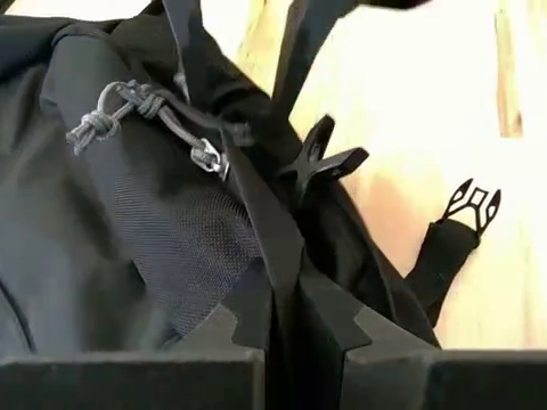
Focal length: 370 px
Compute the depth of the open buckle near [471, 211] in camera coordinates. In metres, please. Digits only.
0.241
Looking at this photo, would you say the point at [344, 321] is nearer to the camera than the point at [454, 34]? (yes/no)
Yes.
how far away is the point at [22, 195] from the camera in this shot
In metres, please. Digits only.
0.215
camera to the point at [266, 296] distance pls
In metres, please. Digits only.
0.078
